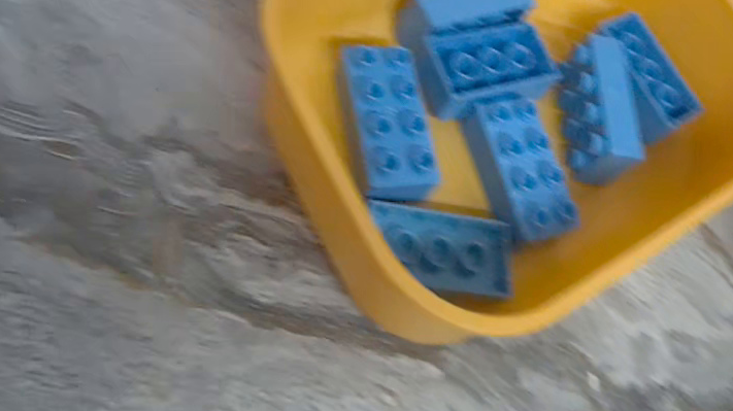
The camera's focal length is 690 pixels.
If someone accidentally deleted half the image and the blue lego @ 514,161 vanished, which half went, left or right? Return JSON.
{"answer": "right"}
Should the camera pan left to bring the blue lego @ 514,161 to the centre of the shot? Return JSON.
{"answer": "no"}
